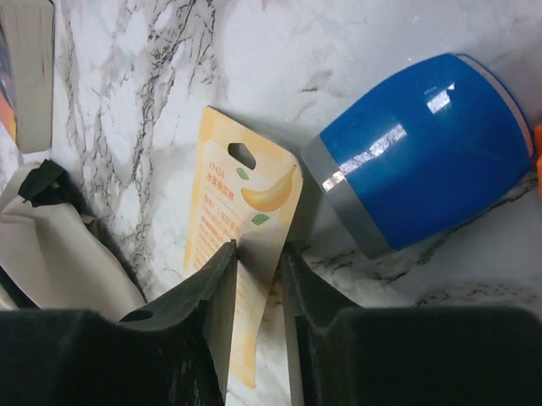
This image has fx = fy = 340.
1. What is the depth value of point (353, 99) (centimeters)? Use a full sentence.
Relative to the camera, point (353, 99) sits at a depth of 11.4cm.
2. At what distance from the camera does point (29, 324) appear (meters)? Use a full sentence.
Point (29, 324) has a depth from the camera of 0.034m.
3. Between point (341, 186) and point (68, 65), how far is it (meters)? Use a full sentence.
Going straight from point (68, 65) to point (341, 186) covers 0.245m.
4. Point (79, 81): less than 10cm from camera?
no
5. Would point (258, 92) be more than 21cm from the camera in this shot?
no
